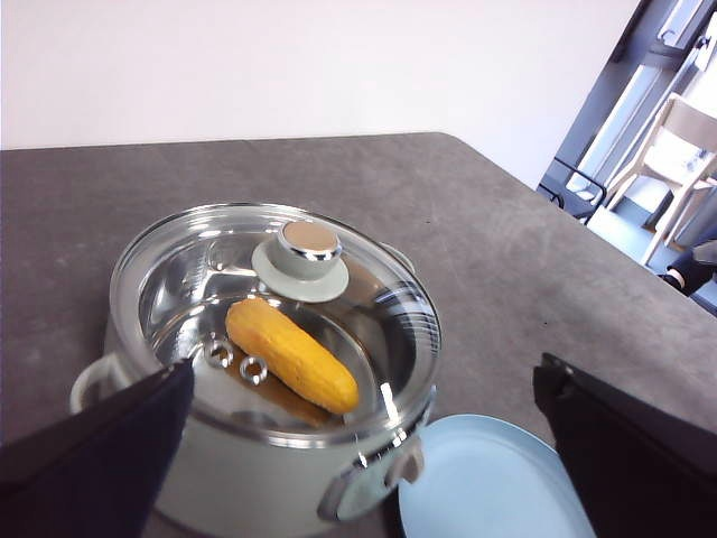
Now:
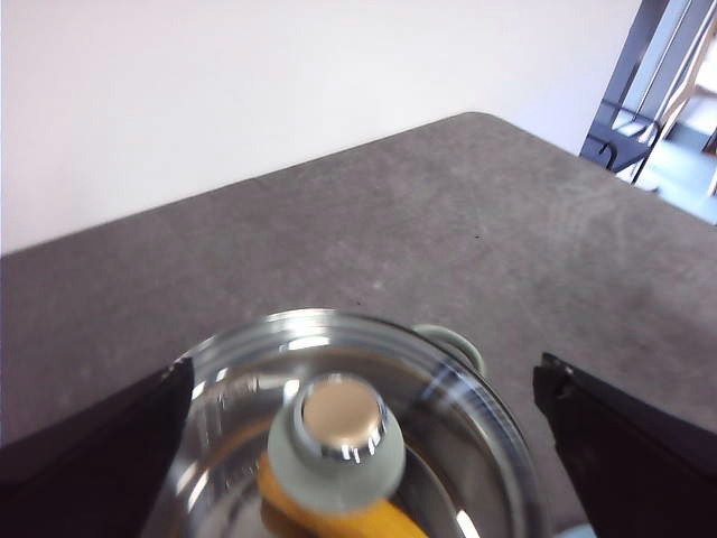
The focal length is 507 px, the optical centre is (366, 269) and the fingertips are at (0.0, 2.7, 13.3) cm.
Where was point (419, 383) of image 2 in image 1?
[363, 274]
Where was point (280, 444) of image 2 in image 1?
[262, 259]
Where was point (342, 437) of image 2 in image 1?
[307, 249]
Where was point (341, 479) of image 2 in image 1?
[300, 279]
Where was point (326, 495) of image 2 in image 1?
[288, 286]
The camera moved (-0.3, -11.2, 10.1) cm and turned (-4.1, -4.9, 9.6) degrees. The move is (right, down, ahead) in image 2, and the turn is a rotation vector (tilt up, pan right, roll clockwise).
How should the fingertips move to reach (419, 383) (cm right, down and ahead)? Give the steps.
In image 1: (363, 274)
Lens distortion: small
With the camera's turn undone = (363, 274) rotated by (4.1, 4.9, -9.6) degrees = (404, 235)
Disparity in y = 235 - 383 = -148 px
Pixels from centre = 235 - 269 = -34 px
Depth = (focal length * move down - pixels from centre * move ahead) / disparity = (507 * (-11.2) - (-34) * 10.1) / (-148) = (-5678.4 - (-343.4)) / (-148) = -5335 / (-148) = 36.0 cm
Right of the camera = (x - centre x) * depth / focal length = (419 - 366) * 36.0 / 507 = 3.8 cm
Down from the camera = (y - centre y) * depth / focal length = (383 - 269) * 36.0 / 507 = 8.1 cm
Offset = (right, down, depth) - fingertips = (3.8, 8.1, 36.0) - (0.0, 2.7, 13.3) = (3.8, 5.4, 22.7) cm
Between the fingers? no
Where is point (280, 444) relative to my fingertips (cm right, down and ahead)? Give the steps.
In image 1: (262, 259)
Lens distortion: small
With the camera's turn undone = (262, 259) rotated by (4.1, 4.9, -9.6) degrees = (303, 237)
Disparity in y = 237 - 444 = -207 px
Pixels from centre = 237 - 269 = -32 px
Depth = (focal length * move down - pixels from centre * move ahead) / disparity = (507 * (-11.2) - (-32) * 10.1) / (-207) = (-5678.4 - (-323.2)) / (-207) = -5355.2 / (-207) = 25.9 cm
Right of the camera = (x - centre x) * depth / focal length = (280 - 366) * 25.9 / 507 = -4.4 cm
Down from the camera = (y - centre y) * depth / focal length = (444 - 269) * 25.9 / 507 = 8.9 cm
Offset = (right, down, depth) - fingertips = (-4.4, 8.9, 25.9) - (0.0, 2.7, 13.3) = (-4.4, 6.2, 12.6) cm
Between the fingers? no
